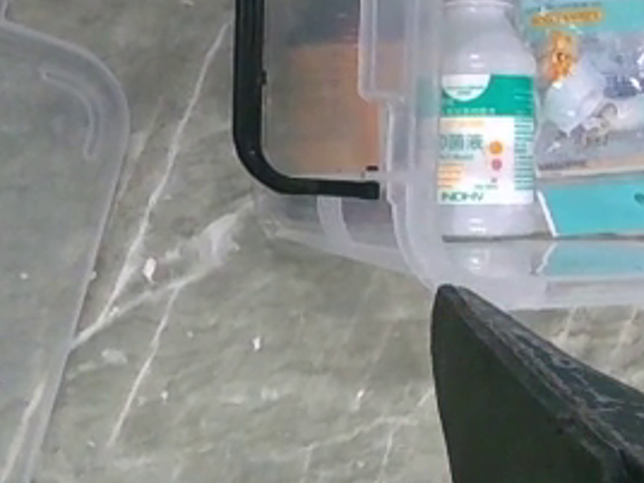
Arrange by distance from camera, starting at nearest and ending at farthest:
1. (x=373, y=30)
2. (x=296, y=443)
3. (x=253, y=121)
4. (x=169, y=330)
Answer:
(x=373, y=30) → (x=253, y=121) → (x=169, y=330) → (x=296, y=443)

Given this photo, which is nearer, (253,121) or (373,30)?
(373,30)

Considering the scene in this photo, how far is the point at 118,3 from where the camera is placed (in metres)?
0.31

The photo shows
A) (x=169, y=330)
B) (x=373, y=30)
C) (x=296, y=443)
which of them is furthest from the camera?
(x=296, y=443)

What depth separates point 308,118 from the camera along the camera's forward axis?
34.5 centimetres

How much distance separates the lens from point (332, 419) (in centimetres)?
35.8

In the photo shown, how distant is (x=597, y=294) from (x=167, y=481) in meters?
0.16

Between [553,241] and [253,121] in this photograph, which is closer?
[253,121]

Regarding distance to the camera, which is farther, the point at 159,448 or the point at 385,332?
the point at 385,332

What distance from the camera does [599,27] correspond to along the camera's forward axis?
0.35 meters

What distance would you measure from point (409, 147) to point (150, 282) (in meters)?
0.13

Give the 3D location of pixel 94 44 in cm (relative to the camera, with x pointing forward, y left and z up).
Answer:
(31.1, 7.7, 6.7)

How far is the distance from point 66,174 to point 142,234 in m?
0.03

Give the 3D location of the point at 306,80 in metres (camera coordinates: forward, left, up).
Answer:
(0.343, 0.006, 0.059)

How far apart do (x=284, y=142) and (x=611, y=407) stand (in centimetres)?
25.1

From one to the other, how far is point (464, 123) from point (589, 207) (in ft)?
0.20

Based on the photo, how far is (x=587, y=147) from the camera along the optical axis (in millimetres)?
351

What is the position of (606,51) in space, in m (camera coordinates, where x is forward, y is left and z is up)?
(0.351, -0.104, 0.070)

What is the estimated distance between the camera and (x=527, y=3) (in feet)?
1.14

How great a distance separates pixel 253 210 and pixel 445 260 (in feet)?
0.39

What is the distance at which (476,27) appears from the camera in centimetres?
32.7

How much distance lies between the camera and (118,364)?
322mm

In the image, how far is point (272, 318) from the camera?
34.5 centimetres
